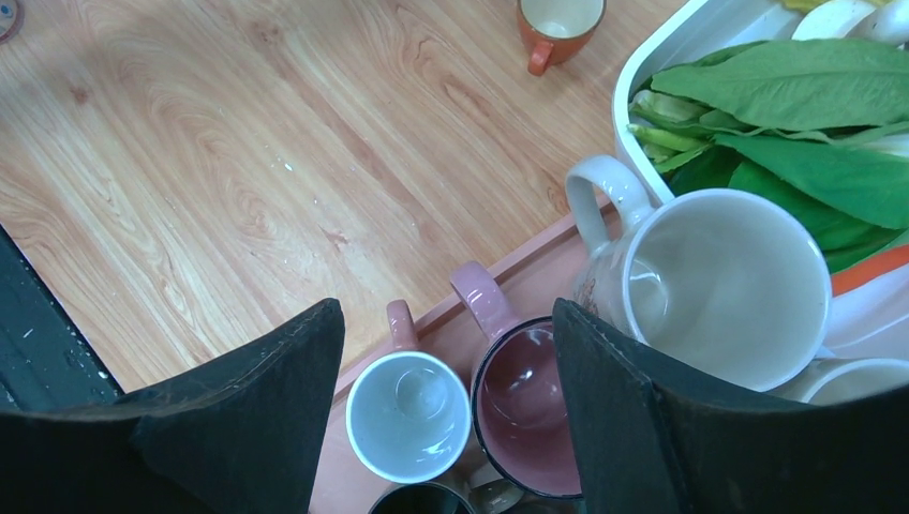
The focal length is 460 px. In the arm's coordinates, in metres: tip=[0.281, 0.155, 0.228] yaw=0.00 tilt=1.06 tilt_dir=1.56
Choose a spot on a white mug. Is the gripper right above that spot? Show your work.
White mug: at (709, 283)
Where the gripper would land: (442, 326)
Error right in the image ≈ 0.166 m
Error up in the image ≈ 0.023 m
Image right, in the arm's axes = (cos(yaw), sin(yaw)) = (cos(0.00), sin(0.00)) = (1.000, 0.000)
Image up, in the arm's axes = (-sin(yaw), cos(yaw)) = (0.000, 1.000)
Move = error right × image right + error up × image up = 0.166 × (1.000, 0.000) + 0.023 × (0.000, 1.000) = (0.166, 0.023) m
Target = tip + move = (0.281, 0.155) + (0.166, 0.023) = (0.447, 0.178) m
Length of the move = √(0.166² + 0.023²) = 0.168 m
Lined up (within 0.02 m)? 0.168 ≥ 0.02, so no
